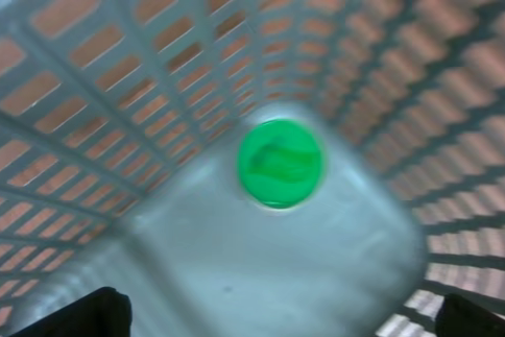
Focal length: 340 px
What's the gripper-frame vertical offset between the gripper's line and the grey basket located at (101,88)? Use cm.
You need 4.0 cm up.
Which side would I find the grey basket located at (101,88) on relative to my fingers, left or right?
My answer: left.
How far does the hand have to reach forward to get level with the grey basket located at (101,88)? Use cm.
It's 12.0 cm.
